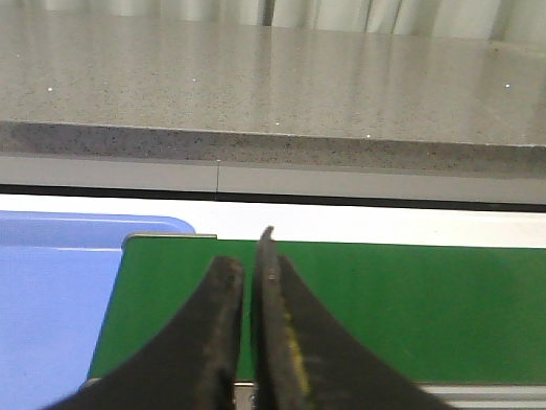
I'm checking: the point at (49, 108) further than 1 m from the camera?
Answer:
nope
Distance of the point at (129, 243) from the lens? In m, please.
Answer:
Roughly 0.427 m.
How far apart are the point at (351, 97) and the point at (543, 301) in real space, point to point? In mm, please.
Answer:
Just about 416 mm.
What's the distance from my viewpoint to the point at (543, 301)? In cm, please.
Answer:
41.3 cm from the camera.
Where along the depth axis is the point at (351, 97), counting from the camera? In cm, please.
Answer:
About 74.6 cm from the camera.
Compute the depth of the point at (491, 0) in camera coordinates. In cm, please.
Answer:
113.8 cm from the camera.
